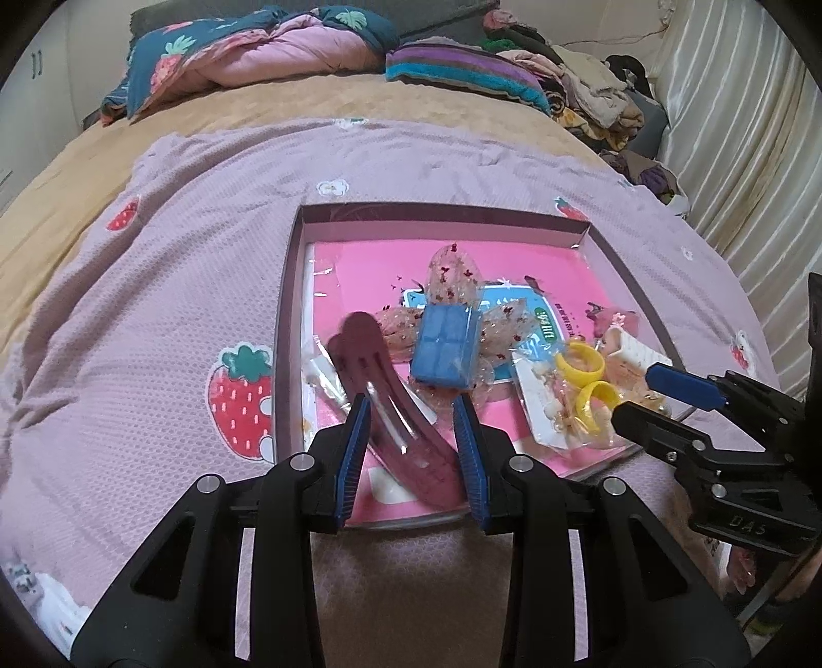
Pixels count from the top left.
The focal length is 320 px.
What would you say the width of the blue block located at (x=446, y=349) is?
1.3 in

